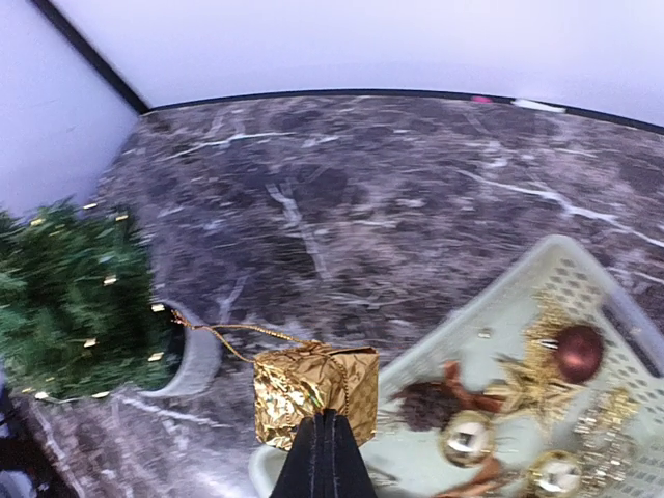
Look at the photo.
Tell me which of pixel <261, 153> and pixel <45, 376> is more distant from the lens.
pixel <261, 153>
Camera distance of pixel <56, 63>? Roughly is fine. Write numbers in words.
five hundred thirty-two millimetres
Pixel <56, 63> from pixel <48, 421>, distance? Roughly is fine. Write numbers in words.
six hundred ninety-eight millimetres
Of the two, pixel <35, 269> and pixel <304, 101>, which is closest to the camera?
pixel <35, 269>
How far does pixel <329, 14> lie from the point of view of this shot? Roughly is fine. Write numbers in words.
three hundred ninety-eight millimetres
Pixel <48, 421> is how far from the camera? Roughly is fine. Write numbers in words.
four hundred twenty-six millimetres
